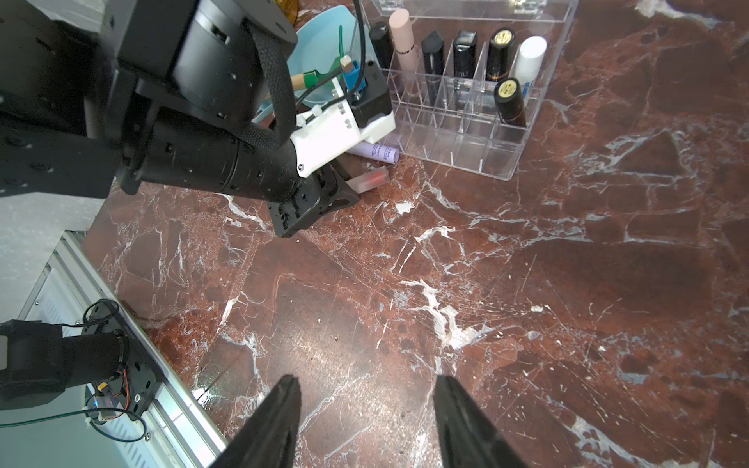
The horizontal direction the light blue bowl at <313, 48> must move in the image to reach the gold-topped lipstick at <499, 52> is right.
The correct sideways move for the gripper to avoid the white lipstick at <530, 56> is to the left.
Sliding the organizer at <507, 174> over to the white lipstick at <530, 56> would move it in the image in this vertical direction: up.
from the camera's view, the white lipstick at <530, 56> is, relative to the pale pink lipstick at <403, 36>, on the right.
